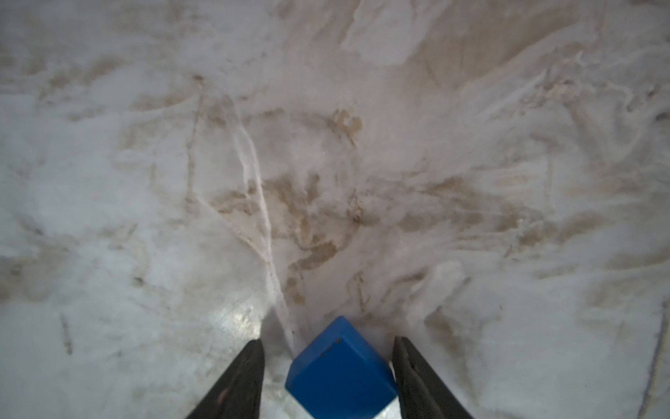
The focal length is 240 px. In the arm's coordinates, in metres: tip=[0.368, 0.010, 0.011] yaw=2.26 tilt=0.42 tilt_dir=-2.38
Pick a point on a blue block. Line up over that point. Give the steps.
Blue block: pixel (340, 370)
Going straight down, the gripper lands at: (329, 356)
Gap right in the image ≈ 0.005 m
Gap up in the image ≈ 0.000 m
Image right, in the arm's axes = (cos(yaw), sin(yaw)) = (cos(2.26), sin(2.26)) = (-0.636, 0.772)
Image up, in the arm's axes = (-sin(yaw), cos(yaw)) = (-0.772, -0.636)
Move = gap right * image right + gap up * image up = 0.005 * (-0.636, 0.772) + 0.000 * (-0.772, -0.636) = (-0.003, 0.004) m
Goal = tip + move = (0.368, 0.010) + (-0.003, 0.004) = (0.365, 0.014) m
Length of the move = sqrt((-0.003)^2 + 0.004^2) = 0.005 m
Already lined up (within 0.02 m)? 0.005 < 0.02, so yes
